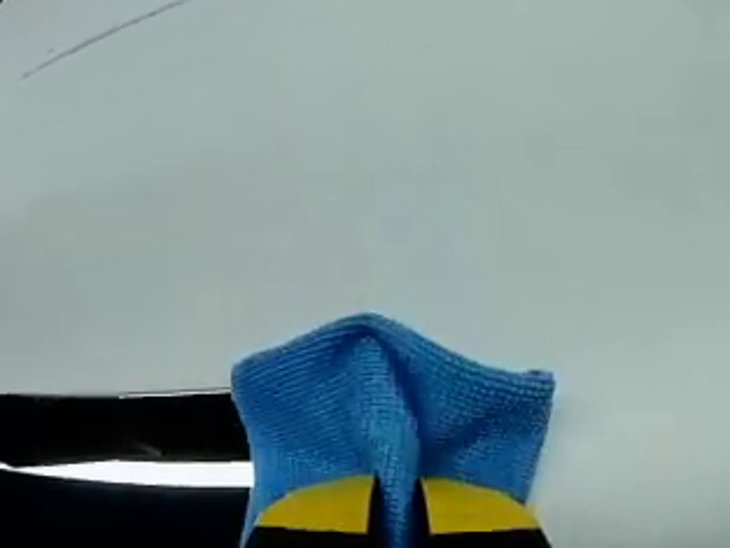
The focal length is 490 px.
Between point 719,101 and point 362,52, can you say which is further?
point 362,52

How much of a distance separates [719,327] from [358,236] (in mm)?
135

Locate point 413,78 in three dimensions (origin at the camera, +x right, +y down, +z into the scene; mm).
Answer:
(24, -96, 226)

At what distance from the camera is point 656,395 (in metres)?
0.128

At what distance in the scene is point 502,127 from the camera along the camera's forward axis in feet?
0.644

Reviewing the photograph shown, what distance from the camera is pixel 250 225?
7.90 inches

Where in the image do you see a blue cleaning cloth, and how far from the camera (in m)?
(392, 416), 0.103 m

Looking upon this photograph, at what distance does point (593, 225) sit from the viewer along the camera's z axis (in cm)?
16.3

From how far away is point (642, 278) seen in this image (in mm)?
148

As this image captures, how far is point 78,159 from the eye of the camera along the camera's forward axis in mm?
268

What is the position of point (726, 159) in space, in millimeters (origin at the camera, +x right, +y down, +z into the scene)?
(153, -47, 163)

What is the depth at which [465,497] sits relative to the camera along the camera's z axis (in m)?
0.095

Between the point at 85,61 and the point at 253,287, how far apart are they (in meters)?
0.327

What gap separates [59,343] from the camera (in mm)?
195

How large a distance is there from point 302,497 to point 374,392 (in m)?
0.029

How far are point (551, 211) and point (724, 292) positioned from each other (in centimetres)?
7.2

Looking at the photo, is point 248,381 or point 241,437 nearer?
point 248,381

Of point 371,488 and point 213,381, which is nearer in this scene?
point 371,488
